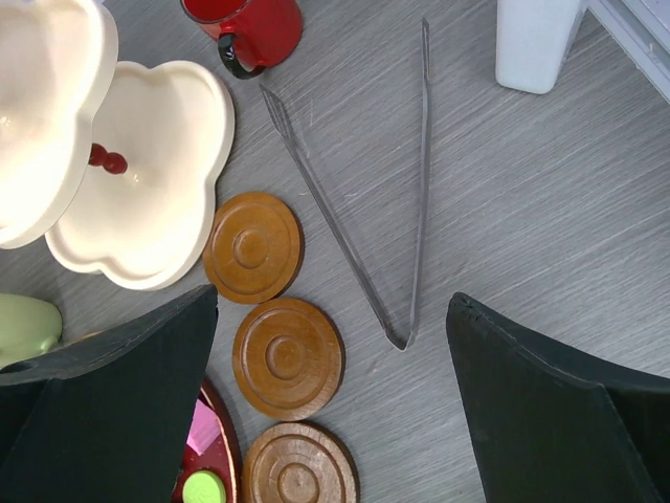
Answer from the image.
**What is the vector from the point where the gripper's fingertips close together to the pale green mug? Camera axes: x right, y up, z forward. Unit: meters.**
(-0.332, -0.060, 0.296)

